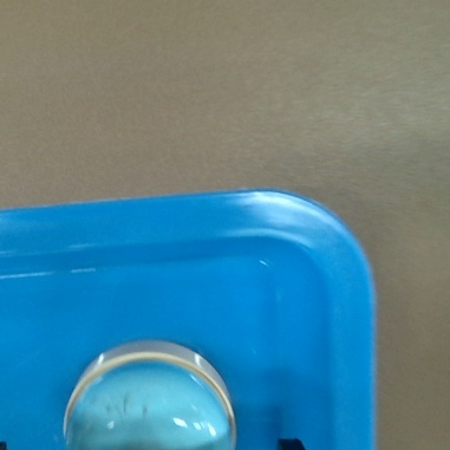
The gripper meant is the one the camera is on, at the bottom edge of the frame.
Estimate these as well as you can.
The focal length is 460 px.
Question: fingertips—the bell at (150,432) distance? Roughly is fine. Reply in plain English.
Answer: The fingertips are 2 cm from the bell at (150,432).

